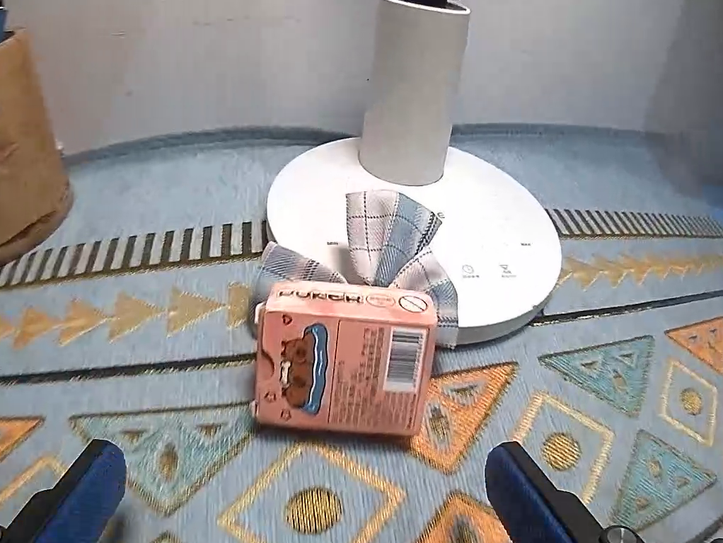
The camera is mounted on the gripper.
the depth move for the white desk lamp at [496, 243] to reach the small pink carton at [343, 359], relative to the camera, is closer
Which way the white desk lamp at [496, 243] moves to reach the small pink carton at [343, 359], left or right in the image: left.
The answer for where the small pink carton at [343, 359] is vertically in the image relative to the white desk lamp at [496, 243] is down.
